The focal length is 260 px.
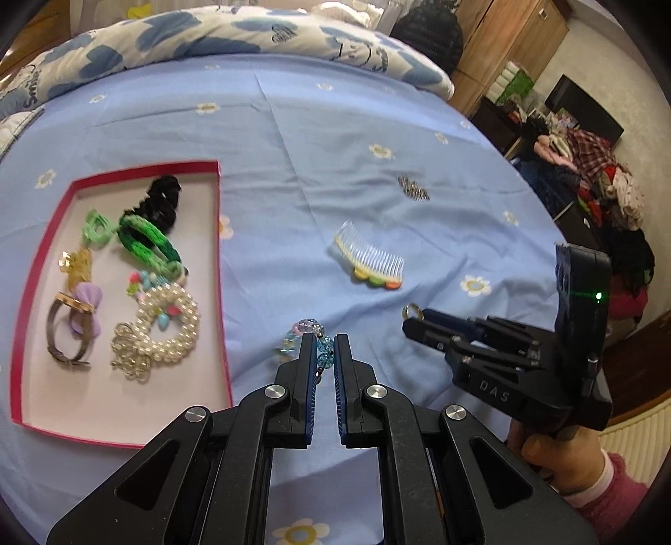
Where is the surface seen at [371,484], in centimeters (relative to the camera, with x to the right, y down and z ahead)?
(3.6, 15.9, 14.8)

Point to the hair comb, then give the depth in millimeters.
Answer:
(370, 262), 273 millimeters

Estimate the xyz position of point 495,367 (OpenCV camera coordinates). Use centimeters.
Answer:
(10.3, 5.5, 12.4)

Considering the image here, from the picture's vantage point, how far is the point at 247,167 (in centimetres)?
31.0

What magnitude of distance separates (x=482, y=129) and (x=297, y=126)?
198.6cm

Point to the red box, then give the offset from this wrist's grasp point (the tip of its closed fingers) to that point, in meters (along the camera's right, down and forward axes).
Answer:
(203, 377), offset (-0.089, 0.041, 0.037)

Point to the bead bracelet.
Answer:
(325, 343)

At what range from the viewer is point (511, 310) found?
11.54 inches

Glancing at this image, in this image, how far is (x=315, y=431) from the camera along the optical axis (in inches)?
6.55

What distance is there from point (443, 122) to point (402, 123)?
0.900 ft

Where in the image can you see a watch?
(67, 330)

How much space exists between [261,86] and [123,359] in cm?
59.3

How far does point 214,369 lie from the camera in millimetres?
174

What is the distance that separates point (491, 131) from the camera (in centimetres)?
149.1

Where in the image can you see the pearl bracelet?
(167,326)

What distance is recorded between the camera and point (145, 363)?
0.15 meters

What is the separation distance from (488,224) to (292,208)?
0.35m

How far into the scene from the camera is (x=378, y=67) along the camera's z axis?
742 mm

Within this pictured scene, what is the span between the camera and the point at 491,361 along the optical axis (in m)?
0.13

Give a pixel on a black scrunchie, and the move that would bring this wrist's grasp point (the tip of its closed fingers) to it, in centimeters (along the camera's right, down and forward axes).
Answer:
(162, 201), offset (-16.4, -11.1, 9.0)

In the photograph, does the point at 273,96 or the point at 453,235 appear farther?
the point at 273,96

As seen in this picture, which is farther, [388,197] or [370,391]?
[388,197]

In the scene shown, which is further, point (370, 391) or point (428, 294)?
point (428, 294)
